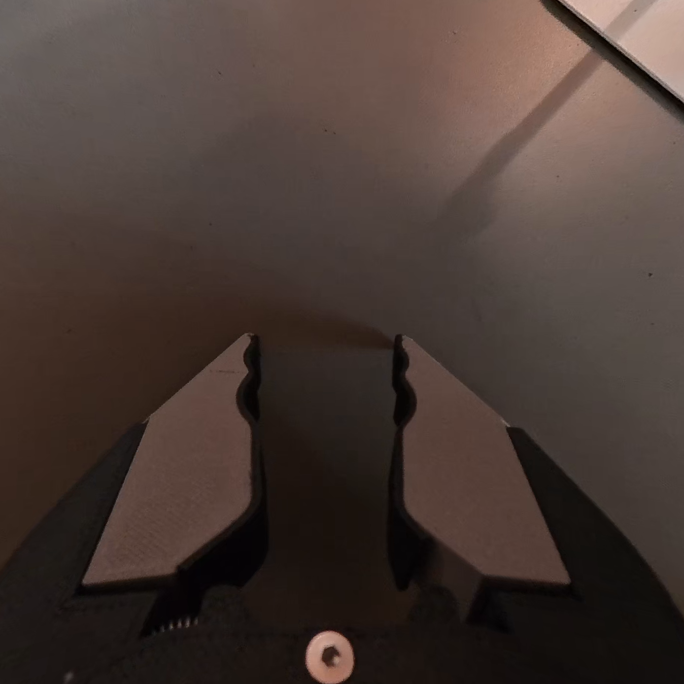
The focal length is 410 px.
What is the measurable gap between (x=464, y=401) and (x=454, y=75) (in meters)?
0.17

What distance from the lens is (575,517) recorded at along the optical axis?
0.234 ft

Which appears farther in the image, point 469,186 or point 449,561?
point 469,186

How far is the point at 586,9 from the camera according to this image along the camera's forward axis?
0.21 m

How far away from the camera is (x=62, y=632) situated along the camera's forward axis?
5.1cm

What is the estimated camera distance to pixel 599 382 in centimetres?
15.8

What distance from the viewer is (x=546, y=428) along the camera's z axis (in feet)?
0.49

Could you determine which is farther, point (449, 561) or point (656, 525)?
point (656, 525)

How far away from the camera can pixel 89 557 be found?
61mm

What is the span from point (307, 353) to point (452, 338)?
0.06 metres

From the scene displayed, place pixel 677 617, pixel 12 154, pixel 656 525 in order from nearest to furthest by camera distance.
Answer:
1. pixel 677 617
2. pixel 656 525
3. pixel 12 154

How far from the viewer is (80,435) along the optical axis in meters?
0.14

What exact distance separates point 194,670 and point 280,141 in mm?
187

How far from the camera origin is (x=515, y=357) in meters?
0.16

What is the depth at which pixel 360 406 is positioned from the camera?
14.9cm

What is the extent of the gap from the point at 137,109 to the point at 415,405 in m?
0.18

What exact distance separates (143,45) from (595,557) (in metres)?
0.25

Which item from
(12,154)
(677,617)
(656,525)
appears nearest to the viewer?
(677,617)

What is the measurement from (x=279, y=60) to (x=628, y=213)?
0.17 meters

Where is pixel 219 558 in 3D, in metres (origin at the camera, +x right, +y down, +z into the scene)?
(-0.020, 0.036, 0.063)

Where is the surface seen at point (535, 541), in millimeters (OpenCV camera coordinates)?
(32, 34, 67)

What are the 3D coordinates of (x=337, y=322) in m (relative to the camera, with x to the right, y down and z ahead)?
(-0.002, -0.006, 0.159)
